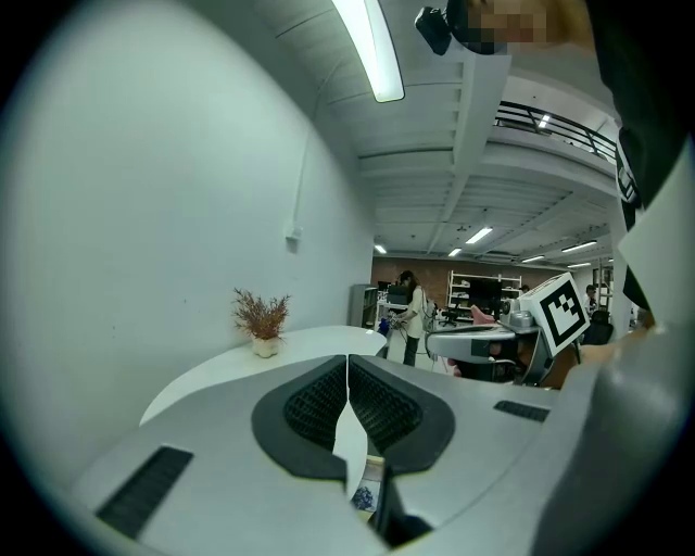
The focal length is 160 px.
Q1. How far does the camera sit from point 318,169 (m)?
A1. About 1.096 m.

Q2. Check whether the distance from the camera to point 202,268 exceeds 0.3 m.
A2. Yes.

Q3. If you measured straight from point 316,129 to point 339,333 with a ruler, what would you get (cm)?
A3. About 147.8 cm.

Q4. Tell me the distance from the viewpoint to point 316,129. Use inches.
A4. About 39.0 in.

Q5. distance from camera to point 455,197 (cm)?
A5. About 214.0 cm.

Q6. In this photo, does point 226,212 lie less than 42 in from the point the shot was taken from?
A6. Yes.

